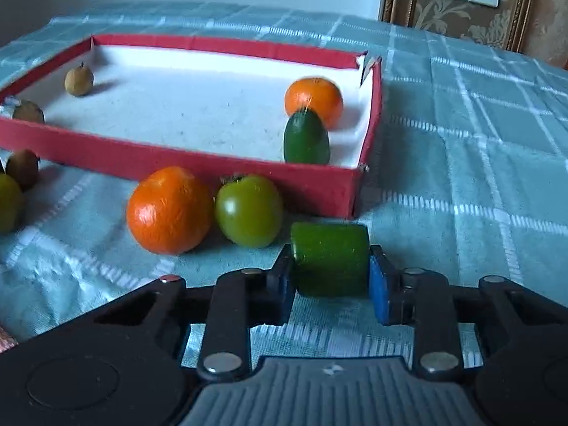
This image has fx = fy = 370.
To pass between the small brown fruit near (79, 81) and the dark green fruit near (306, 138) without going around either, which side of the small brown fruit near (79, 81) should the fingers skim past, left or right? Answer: Right
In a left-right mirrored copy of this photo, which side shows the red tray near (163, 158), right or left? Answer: Right
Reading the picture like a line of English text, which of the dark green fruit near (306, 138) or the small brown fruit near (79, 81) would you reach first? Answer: The small brown fruit
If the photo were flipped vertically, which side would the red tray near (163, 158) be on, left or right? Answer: Left
